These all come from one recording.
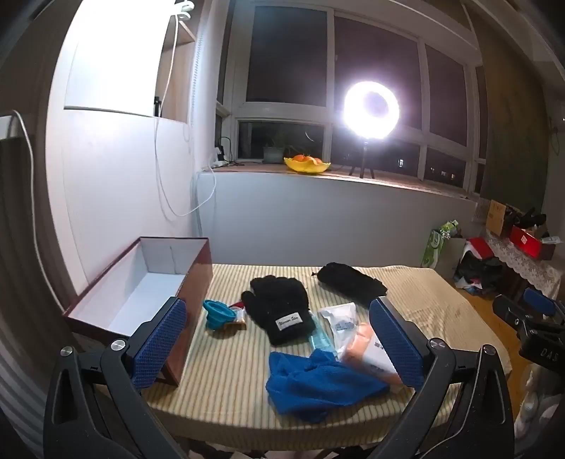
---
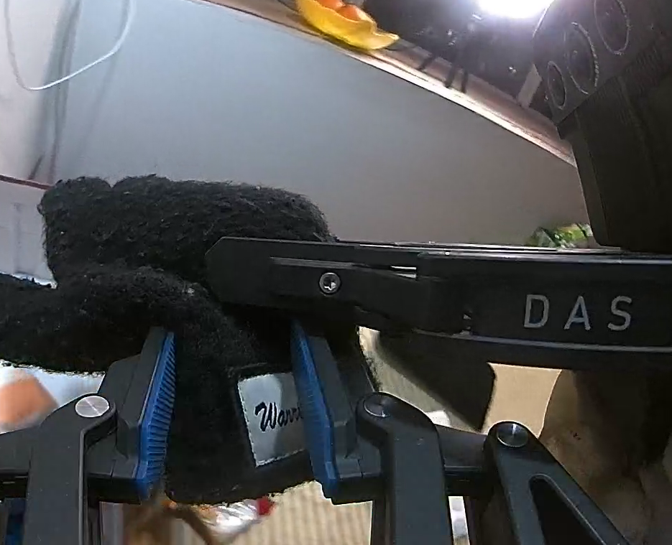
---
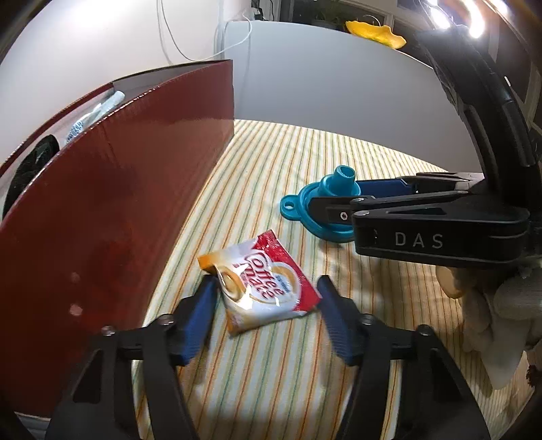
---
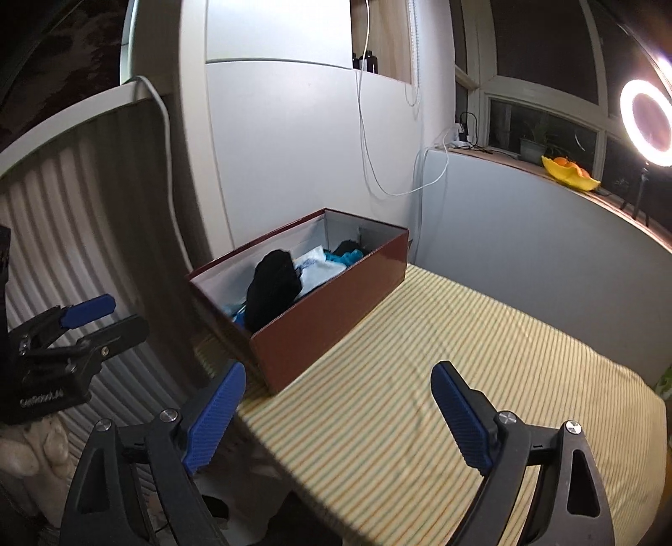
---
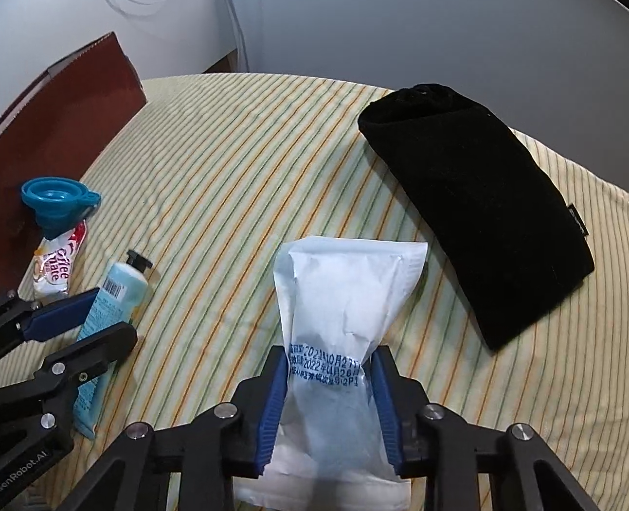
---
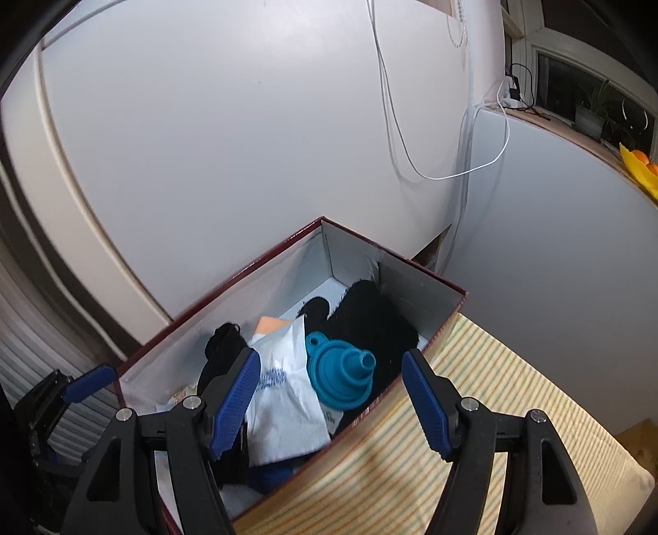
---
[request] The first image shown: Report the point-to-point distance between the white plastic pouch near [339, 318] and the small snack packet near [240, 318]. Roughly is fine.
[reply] roughly 18 cm
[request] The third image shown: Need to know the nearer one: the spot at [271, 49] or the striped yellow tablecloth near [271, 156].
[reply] The striped yellow tablecloth near [271, 156], I think.
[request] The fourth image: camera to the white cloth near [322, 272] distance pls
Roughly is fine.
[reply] Roughly 32 cm from the viewpoint.
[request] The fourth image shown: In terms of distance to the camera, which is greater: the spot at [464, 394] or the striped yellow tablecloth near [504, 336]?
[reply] The striped yellow tablecloth near [504, 336] is more distant.
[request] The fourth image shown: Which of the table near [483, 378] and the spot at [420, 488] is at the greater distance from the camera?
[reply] The table near [483, 378] is further.
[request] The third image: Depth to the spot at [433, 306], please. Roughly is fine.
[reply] Looks like 11 cm.
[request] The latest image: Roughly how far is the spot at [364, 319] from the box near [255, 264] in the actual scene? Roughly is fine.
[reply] Just about 13 cm.
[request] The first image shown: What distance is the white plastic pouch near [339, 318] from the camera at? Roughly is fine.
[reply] Close to 36 cm.
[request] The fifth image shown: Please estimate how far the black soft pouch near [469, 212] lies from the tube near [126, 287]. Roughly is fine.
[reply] About 18 cm apart.
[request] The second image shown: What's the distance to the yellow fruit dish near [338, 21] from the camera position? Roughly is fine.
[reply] It's about 66 cm away.
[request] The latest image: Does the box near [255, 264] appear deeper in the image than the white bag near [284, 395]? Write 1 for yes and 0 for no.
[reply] 1
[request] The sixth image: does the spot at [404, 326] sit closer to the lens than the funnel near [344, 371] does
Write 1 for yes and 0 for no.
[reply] 0
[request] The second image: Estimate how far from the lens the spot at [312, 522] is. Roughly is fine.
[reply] Somewhere near 29 cm.
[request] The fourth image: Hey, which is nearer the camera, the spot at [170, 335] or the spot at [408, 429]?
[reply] The spot at [408, 429] is nearer the lens.
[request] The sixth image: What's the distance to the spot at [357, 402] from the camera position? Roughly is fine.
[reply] The spot at [357, 402] sits about 20 cm away.
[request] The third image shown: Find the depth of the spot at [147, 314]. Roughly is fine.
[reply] Roughly 10 cm from the viewpoint.
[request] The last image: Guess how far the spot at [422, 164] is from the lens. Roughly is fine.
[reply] I'd say 38 cm.
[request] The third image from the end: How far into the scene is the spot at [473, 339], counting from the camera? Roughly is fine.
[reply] The depth is 33 cm.
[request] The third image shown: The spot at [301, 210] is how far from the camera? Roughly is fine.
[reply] Looks like 15 cm.
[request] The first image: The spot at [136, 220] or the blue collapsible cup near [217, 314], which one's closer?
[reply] That would be the blue collapsible cup near [217, 314].
